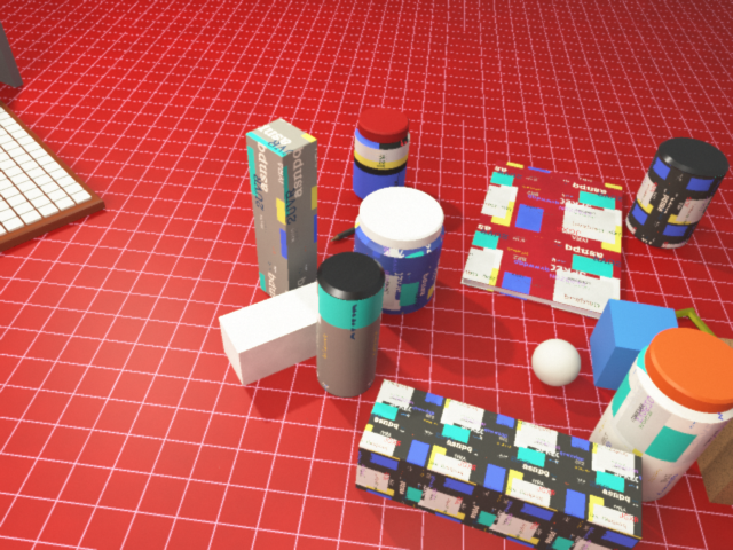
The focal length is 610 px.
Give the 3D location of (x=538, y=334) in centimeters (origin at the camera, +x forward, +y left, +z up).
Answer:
(60.8, -17.3, -5.9)

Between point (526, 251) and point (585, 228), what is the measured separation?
0.092 m

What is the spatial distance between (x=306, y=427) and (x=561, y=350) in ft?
0.770

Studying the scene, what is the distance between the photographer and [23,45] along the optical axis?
39.25 inches

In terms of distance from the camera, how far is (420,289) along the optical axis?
592 millimetres

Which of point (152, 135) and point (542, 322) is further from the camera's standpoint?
point (152, 135)

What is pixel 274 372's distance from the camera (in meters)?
0.556

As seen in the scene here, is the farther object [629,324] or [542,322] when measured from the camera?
[542,322]

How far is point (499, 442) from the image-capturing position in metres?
0.443

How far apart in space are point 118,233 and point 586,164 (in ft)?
2.002

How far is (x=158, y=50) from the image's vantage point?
1.009 metres

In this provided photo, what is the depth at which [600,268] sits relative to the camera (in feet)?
2.193

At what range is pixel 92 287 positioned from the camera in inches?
24.43

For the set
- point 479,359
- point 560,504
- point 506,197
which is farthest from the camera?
point 506,197

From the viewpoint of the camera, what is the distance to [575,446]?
1.459 ft

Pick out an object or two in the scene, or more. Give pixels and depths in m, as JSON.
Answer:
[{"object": "block", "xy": [272, 334], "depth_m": 0.528}, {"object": "can", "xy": [348, 322], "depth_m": 0.466}, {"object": "box", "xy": [499, 473], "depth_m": 0.426}]

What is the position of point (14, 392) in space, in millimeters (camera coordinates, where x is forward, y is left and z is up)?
(527, 306, -102)

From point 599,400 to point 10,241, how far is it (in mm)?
618
